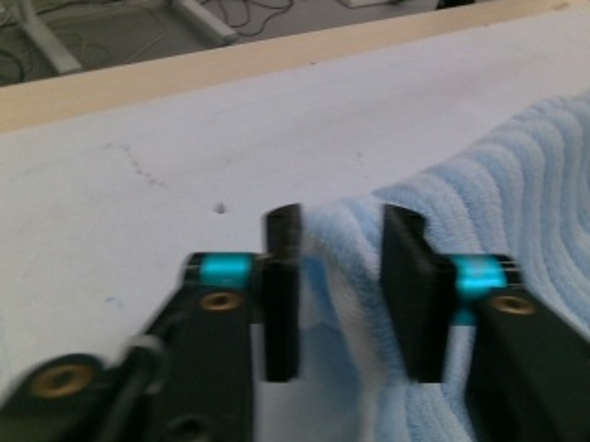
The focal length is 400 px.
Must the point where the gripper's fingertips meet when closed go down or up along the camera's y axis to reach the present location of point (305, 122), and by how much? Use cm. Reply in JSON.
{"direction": "up", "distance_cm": 6.5}

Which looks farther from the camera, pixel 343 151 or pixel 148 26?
pixel 148 26

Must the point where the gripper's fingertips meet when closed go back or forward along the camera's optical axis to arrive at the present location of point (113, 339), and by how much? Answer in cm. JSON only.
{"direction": "forward", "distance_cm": 2.4}

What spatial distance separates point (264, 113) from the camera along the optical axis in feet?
0.771

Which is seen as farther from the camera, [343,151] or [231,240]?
[343,151]

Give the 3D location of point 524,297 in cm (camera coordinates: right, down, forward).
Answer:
(4.2, 1.4, 7.2)

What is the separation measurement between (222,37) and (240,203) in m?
1.505

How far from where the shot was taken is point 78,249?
0.521 feet

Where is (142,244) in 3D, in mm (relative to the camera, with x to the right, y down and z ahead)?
(-62, 9, 164)

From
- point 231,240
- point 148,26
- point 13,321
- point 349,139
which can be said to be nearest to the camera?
point 13,321

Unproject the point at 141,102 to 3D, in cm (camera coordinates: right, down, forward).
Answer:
(-8.7, -6.8, 22.8)

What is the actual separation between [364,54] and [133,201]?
210 mm

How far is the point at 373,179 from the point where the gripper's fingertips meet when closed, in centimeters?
10.3

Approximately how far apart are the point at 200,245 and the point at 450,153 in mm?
154

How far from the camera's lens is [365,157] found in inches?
8.65

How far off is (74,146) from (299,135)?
114mm

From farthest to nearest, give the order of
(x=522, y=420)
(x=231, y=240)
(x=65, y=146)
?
1. (x=65, y=146)
2. (x=231, y=240)
3. (x=522, y=420)

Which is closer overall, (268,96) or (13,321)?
(13,321)

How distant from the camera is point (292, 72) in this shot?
0.886 feet

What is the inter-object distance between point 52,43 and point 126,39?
238 millimetres

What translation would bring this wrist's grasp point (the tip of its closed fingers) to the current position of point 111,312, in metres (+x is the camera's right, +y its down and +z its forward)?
(-0.077, 0.025, 0.030)

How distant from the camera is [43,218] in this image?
16.7 cm

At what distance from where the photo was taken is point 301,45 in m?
0.303

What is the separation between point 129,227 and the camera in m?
0.169

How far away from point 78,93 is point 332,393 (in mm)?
212

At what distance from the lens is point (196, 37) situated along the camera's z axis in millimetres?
1533

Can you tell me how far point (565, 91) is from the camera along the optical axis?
12.01 inches
